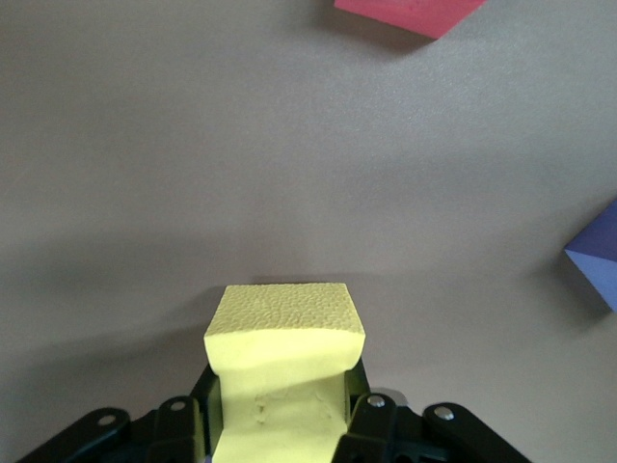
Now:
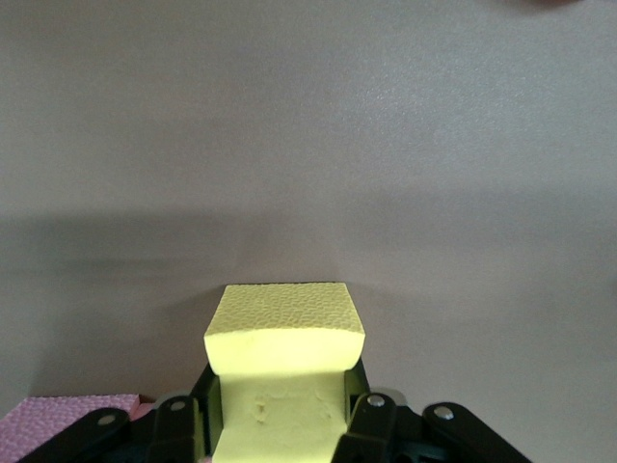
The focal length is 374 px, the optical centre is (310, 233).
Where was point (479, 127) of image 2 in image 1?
[365, 167]
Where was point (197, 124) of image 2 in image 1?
[109, 212]
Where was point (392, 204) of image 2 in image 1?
[300, 248]
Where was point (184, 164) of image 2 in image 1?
[105, 248]
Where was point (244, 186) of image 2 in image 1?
[163, 258]
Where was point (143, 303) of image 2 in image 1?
[93, 377]
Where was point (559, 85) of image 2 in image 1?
[429, 117]
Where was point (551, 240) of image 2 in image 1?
[453, 253]
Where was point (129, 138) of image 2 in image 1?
[51, 234]
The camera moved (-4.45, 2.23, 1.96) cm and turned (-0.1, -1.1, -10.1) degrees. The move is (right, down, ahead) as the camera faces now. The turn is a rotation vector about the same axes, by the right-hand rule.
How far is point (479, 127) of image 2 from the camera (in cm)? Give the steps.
Match in image 1: (365, 167)
Lens distortion: small
Without the rotation = (365, 167) rotated by (0.1, 1.1, 10.1) degrees = (383, 177)
Parallax in x = 383 - 479 = -96 px
Pixels from centre = 383 - 310 = 73 px
Depth = (focal length * move right - pixels from centre * move ahead) / parallax = (374 * (-4.45) - 73 * 1.96) / (-96) = (-1664.3 - 143.08) / (-96) = -1807.38 / (-96) = 18.8 cm
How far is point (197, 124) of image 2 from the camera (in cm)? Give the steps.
Match in image 1: (109, 212)
Lens distortion: small
Without the rotation = (109, 212) rotated by (0.1, 1.1, 10.1) degrees = (125, 178)
Parallax in x = 125 - 197 = -72 px
Pixels from centre = 125 - 310 = -185 px
Depth = (focal length * move right - pixels from centre * move ahead) / parallax = (374 * (-4.45) - (-185) * 1.96) / (-72) = (-1664.3 - (-362.6)) / (-72) = -1301.7 / (-72) = 18.1 cm
